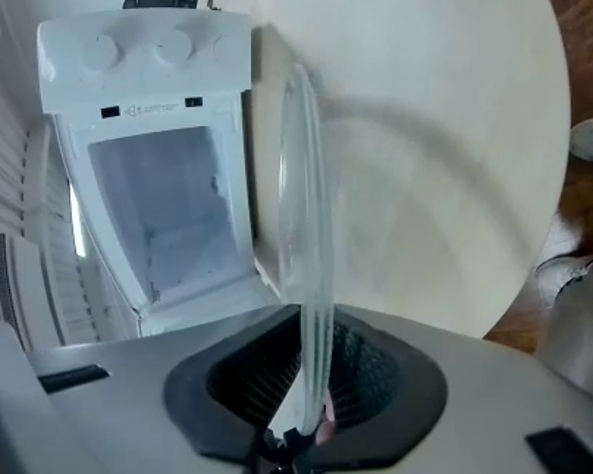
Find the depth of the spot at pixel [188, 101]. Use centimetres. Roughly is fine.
24 cm
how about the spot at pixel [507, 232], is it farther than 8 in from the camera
nope
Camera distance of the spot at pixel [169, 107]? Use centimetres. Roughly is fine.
23 cm
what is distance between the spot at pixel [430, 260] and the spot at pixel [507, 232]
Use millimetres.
57 mm
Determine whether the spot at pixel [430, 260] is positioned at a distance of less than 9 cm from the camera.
nope
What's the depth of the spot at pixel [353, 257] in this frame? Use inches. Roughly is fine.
8 in
